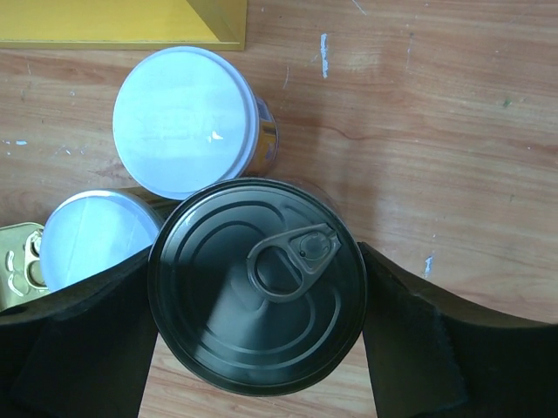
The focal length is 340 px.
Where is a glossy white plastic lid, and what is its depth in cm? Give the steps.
Position in the image: (187, 119)
Edge pixels: (117, 148), (251, 92)
Size in the image = √((251 - 117)² + (148 - 92)²) = 145 px
True size ≈ 6.5 cm
Depth = focal length × true size / size in the image = 340 × 6.5 / 145 = 15.2 cm
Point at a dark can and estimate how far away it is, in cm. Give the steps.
Position in the image: (258, 274)
Edge pixels: (149, 287), (366, 287)
Size in the image = 366 - 149 = 217 px
True size ≈ 7.1 cm
Depth = focal length × true size / size in the image = 340 × 7.1 / 217 = 11.1 cm
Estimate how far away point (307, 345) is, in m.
0.11
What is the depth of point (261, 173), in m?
0.20
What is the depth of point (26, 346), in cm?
6.4
